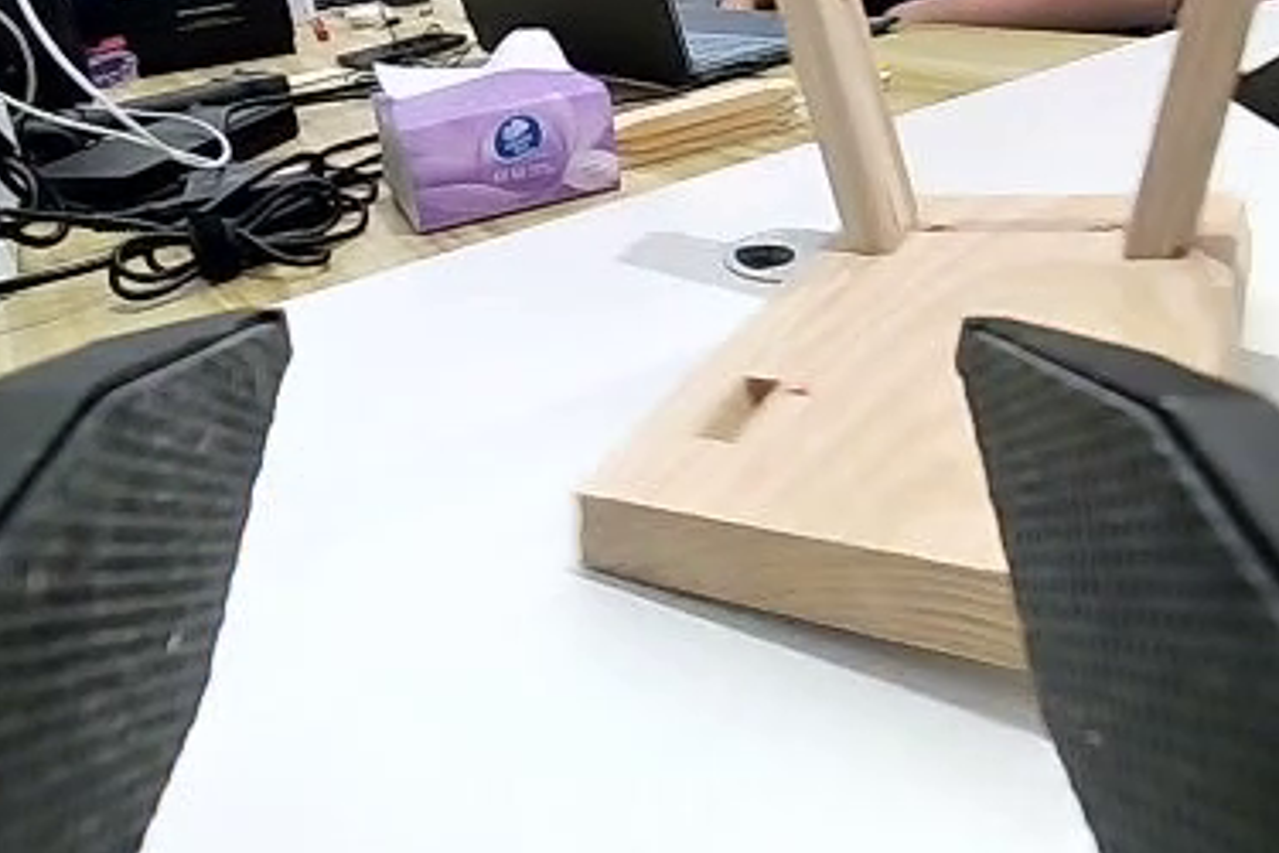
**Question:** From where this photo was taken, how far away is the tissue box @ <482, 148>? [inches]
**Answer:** It's roughly 22.2 in from the lens.

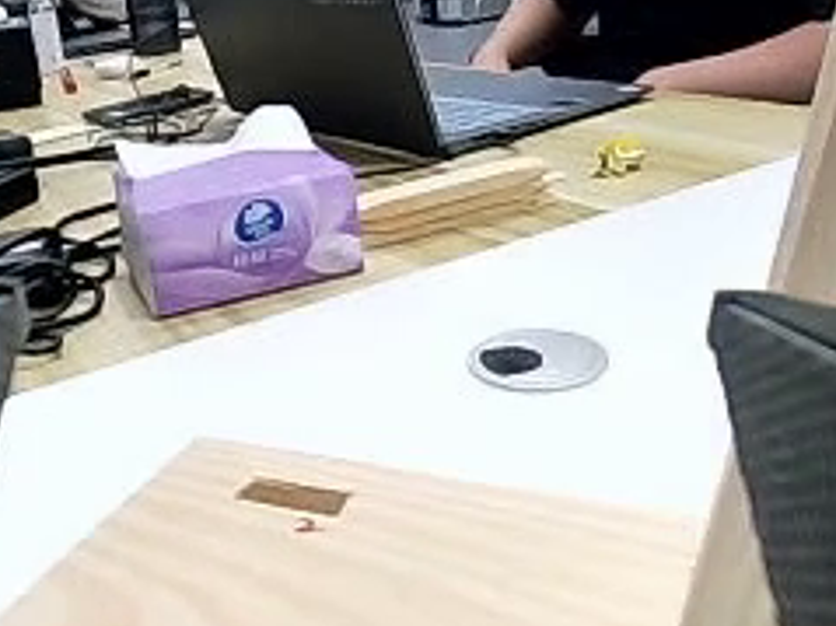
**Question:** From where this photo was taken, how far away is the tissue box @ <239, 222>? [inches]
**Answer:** It's roughly 22.3 in from the lens.

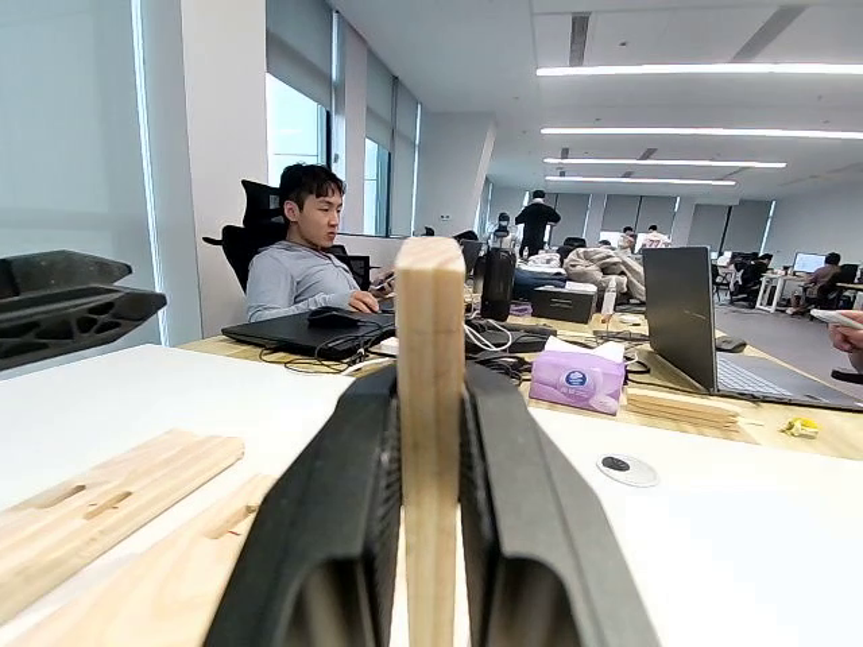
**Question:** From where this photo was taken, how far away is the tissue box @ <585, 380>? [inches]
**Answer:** It's roughly 22.4 in from the lens.

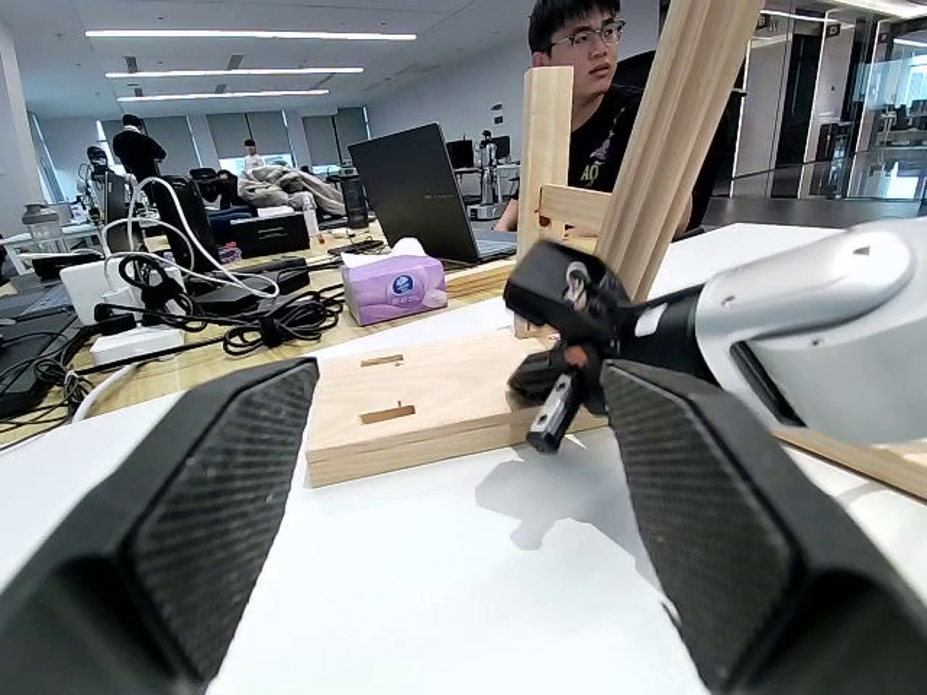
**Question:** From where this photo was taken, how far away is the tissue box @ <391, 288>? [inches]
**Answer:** It's roughly 21.9 in from the lens.

